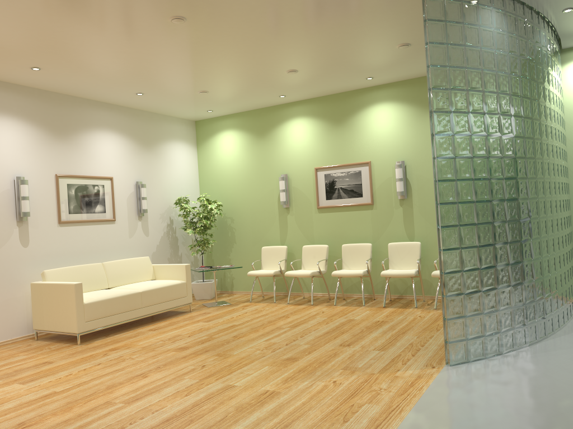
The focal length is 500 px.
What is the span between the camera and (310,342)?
538cm

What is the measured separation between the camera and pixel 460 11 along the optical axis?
174 inches

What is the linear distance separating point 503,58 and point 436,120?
3.58ft

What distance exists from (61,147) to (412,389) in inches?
227

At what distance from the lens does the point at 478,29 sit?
14.8 feet

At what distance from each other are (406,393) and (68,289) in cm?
421

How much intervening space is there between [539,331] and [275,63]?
170 inches

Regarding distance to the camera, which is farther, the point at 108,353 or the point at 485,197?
the point at 108,353

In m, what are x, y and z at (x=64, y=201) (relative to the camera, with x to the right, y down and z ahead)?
(-3.15, -0.18, 7.05)

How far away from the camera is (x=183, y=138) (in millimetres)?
9328

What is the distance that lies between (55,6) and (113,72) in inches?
76.9

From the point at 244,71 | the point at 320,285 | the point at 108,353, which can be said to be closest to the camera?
the point at 108,353

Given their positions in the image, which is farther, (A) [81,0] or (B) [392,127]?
(B) [392,127]

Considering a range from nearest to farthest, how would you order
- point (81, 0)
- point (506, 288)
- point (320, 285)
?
point (81, 0)
point (506, 288)
point (320, 285)

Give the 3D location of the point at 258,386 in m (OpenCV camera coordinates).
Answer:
(-0.23, 1.41, 4.05)

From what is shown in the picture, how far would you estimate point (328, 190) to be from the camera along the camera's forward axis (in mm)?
8266

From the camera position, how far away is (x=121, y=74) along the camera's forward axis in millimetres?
6415

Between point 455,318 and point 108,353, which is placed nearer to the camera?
point 455,318

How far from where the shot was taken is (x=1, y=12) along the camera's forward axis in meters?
4.40

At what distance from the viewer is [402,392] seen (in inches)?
147

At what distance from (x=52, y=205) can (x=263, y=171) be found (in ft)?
11.6

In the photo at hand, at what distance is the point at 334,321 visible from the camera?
6.34 m

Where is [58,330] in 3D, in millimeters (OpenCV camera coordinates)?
(-2798, 1432, 6089)
